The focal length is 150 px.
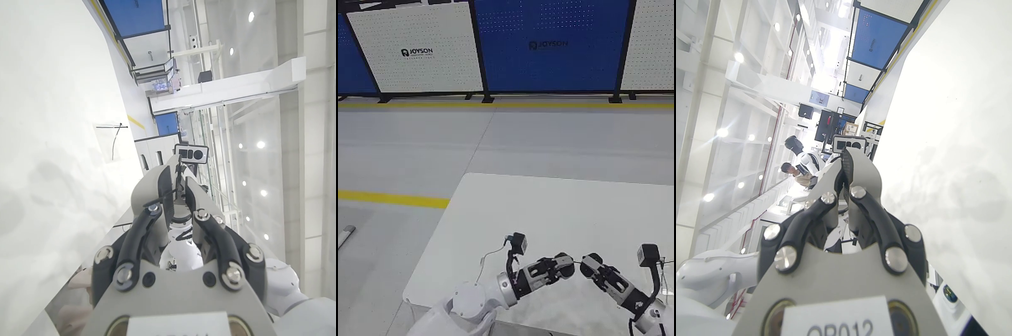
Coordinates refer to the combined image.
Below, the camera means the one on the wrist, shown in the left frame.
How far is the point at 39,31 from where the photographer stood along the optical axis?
0.795 ft

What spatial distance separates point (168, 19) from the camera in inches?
94.19

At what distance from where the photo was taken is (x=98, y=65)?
0.441 metres

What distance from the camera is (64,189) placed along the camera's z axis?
225mm

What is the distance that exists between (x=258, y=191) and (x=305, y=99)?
8.247 feet

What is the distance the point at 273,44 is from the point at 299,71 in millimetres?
948

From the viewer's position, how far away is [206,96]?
144.00 inches

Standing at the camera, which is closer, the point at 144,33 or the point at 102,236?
the point at 102,236

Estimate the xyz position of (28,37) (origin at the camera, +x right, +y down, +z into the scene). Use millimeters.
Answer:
(-197, -185, 220)

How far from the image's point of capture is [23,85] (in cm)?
19.9

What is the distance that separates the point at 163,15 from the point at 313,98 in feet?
9.334

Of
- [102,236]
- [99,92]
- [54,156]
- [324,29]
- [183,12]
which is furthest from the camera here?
[183,12]

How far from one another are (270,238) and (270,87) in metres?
3.901

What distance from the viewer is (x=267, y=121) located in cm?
338.0

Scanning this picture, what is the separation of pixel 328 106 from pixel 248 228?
4.074 m

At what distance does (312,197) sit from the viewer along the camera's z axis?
8.141 feet

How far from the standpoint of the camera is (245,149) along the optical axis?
14.049ft

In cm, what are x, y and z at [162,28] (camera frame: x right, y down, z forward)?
(-8.0, -232.7, 254.0)

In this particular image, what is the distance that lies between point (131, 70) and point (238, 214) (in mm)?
5340

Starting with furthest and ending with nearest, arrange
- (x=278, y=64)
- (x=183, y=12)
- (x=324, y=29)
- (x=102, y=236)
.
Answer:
(x=183, y=12) > (x=278, y=64) > (x=324, y=29) > (x=102, y=236)

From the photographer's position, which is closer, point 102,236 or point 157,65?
point 102,236

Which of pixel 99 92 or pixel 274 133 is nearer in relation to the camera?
pixel 99 92

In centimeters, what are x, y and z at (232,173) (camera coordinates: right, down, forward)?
(235.8, 19.6, 503.8)
